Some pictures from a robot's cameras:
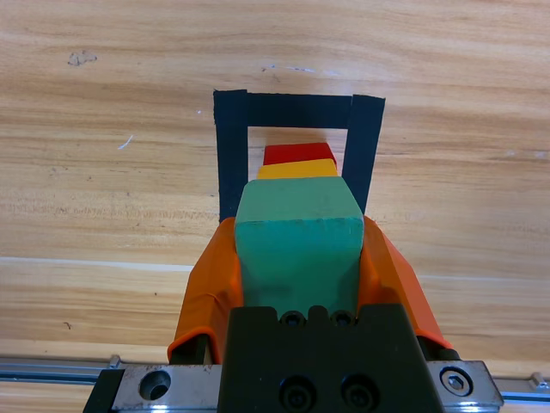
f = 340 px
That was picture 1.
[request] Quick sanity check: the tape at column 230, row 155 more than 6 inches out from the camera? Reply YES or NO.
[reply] YES
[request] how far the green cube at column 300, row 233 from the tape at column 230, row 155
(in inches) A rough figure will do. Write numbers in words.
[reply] five inches
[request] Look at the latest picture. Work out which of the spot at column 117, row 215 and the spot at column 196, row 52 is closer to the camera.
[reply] the spot at column 196, row 52
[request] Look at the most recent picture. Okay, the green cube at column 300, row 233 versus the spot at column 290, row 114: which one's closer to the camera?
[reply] the green cube at column 300, row 233
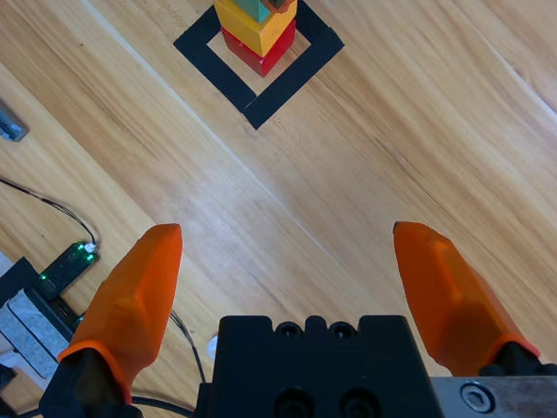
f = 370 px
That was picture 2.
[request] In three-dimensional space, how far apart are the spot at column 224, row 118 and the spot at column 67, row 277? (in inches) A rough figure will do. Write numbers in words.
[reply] eight inches
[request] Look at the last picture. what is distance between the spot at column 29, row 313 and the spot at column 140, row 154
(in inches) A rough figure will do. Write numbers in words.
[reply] seven inches
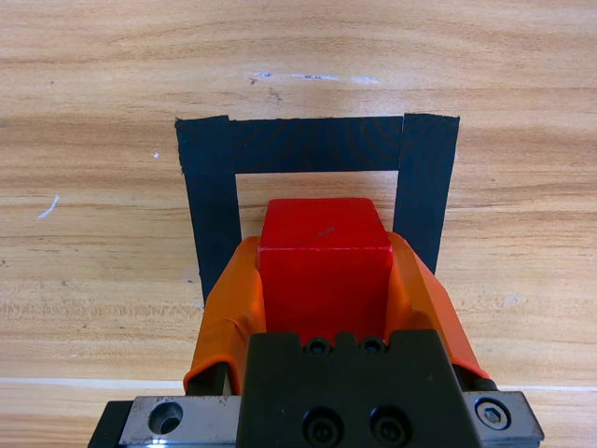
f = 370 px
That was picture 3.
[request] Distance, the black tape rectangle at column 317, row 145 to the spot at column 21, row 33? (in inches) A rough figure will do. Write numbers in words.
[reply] four inches
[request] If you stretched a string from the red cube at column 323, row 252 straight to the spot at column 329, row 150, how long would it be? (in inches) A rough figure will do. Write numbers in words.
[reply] two inches
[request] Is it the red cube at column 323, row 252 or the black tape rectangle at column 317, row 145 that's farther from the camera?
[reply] the black tape rectangle
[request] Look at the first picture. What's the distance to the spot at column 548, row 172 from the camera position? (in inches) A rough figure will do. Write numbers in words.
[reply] nine inches
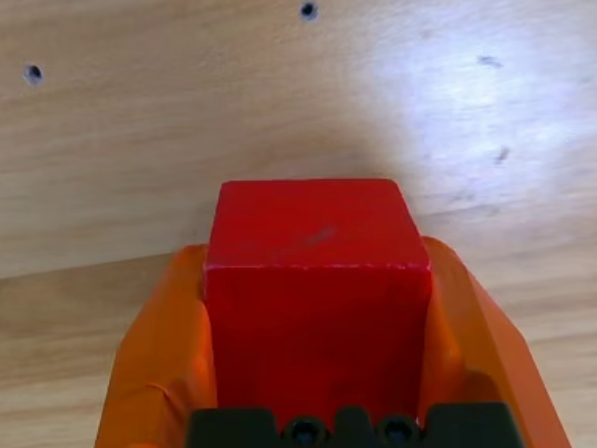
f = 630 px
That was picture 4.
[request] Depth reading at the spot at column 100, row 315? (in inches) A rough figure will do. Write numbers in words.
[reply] seven inches
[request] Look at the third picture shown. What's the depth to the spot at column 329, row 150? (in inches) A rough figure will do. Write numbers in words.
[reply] five inches
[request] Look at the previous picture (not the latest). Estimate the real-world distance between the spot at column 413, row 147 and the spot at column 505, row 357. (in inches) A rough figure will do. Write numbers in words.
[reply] five inches
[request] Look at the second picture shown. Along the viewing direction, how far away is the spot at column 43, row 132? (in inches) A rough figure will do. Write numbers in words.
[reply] twelve inches
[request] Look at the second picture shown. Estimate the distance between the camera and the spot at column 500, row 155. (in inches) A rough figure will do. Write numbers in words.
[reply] twelve inches
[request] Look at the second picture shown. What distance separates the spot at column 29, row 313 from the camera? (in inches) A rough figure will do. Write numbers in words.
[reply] twelve inches
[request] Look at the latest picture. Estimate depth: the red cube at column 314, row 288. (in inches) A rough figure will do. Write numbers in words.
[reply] four inches
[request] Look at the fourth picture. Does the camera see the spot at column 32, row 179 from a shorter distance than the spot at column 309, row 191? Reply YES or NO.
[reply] NO
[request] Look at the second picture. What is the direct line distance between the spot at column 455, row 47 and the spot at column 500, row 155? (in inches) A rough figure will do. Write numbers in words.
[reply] four inches
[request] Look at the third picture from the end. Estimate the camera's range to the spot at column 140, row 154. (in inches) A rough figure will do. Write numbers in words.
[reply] twelve inches
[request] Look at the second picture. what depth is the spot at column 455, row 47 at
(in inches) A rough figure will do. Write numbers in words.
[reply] twelve inches
